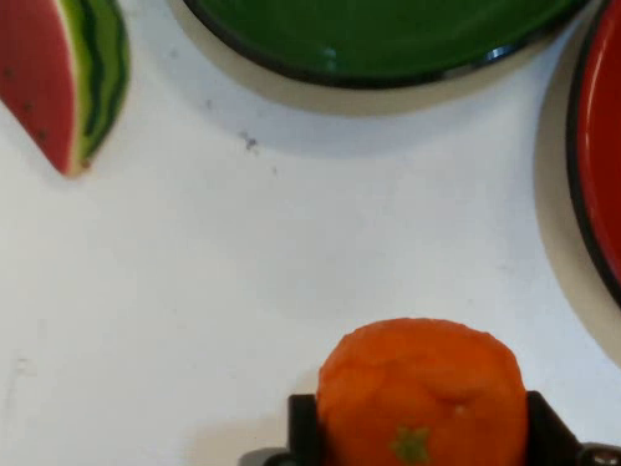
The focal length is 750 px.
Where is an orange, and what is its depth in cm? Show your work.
Pixel: (423, 410)
Endpoints: (324, 432), (527, 432)
Span in pixels = 527 - 324 = 203 px
Real span ≈ 4.3 cm
Depth = focal length × real span / span in pixels = 750 × 4.3 / 203 = 15.9 cm
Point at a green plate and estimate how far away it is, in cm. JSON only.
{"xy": [327, 42], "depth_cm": 34.7}
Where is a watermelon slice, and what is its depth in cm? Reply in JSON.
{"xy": [54, 56], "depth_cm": 33.7}
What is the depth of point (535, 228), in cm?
32.2
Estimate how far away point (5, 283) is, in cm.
37.2
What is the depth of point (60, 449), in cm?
35.5
